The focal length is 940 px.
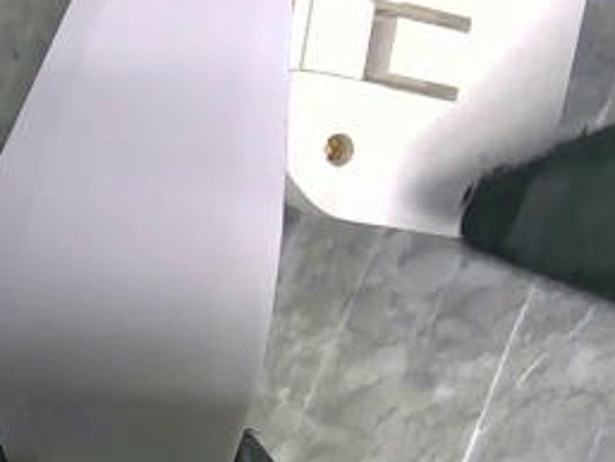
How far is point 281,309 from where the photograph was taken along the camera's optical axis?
0.797 ft

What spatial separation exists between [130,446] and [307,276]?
0.14 m

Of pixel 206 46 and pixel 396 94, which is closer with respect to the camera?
pixel 206 46

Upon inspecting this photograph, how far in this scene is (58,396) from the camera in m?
0.10

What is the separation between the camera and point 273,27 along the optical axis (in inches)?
4.91

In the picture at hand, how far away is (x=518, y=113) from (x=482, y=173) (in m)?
0.01

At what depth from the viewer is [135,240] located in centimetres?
9.2

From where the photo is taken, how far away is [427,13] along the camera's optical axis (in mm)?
180

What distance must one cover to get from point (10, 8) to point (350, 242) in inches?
4.43

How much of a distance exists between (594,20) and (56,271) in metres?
0.27

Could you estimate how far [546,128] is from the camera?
194 mm

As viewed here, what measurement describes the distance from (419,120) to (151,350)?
0.10 m

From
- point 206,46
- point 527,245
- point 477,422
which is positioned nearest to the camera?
point 206,46

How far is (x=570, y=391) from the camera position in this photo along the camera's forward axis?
0.34m

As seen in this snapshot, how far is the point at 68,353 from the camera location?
0.09 m

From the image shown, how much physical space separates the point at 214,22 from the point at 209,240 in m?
0.04

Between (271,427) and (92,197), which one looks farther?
(271,427)

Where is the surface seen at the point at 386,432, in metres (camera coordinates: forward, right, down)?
(0.279, 0.023, 0.060)

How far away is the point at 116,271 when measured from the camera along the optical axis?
0.09 m

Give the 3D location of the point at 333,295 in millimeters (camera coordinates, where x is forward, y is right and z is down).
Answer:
(255, 6, 18)

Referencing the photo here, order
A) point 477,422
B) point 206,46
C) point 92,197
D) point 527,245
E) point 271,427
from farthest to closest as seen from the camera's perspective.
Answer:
1. point 477,422
2. point 271,427
3. point 527,245
4. point 206,46
5. point 92,197

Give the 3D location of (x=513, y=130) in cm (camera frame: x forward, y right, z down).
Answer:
(19.1, 3.9, -1.9)

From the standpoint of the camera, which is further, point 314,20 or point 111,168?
point 314,20
